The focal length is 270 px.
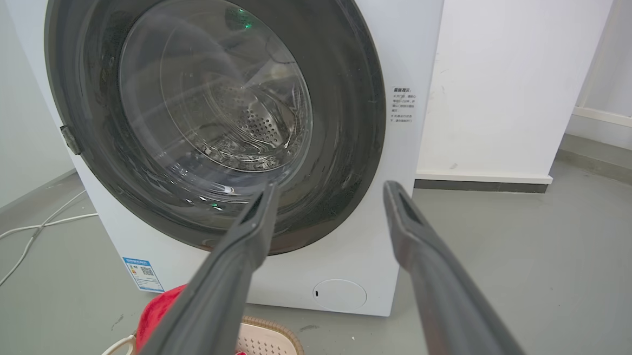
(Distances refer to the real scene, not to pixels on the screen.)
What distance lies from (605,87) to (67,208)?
2.324m

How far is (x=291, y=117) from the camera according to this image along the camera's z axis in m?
0.422

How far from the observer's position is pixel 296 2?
29.0 centimetres

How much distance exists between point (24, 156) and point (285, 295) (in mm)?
1168

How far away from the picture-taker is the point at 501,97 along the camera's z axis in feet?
2.796

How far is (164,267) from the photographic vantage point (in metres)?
0.610

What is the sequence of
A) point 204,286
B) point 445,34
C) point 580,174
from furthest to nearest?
point 580,174, point 445,34, point 204,286

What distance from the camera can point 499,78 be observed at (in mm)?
826

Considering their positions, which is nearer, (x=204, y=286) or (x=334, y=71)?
(x=204, y=286)

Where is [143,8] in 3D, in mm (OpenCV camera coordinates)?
(-223, -218, 341)

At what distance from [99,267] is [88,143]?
0.556m

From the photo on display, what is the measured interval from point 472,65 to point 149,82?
885mm

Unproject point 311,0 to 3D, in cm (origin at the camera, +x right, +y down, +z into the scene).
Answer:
(-0.5, -19.1, 28.3)

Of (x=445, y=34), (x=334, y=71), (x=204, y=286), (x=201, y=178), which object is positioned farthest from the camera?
(x=445, y=34)

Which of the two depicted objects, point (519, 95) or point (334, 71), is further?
point (519, 95)

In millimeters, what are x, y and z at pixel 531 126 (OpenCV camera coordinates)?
(747, -176, 882)

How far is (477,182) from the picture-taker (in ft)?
3.338

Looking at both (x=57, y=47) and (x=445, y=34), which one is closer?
(x=57, y=47)

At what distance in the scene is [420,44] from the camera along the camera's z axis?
1.040 ft

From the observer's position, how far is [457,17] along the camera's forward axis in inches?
30.08

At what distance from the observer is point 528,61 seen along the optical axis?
78.6 cm

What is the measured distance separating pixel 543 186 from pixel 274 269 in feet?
3.490

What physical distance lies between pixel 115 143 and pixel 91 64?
0.122 m
